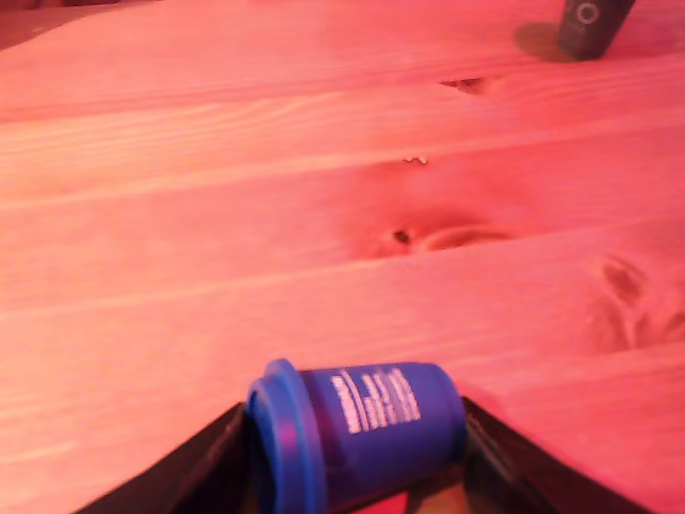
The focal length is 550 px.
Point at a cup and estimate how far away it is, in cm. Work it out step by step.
Location: (342, 437)
Edges: (251, 452), (465, 431)
Span in the image = √((465 - 251)² + (452 - 431)²) = 215 px
Real span ≈ 4.5 cm
Distance = focal length · real span / span in the image = 550 · 4.5 / 215 = 11.5 cm
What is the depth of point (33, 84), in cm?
22.9
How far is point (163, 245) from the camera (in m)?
0.18
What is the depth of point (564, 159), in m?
0.20
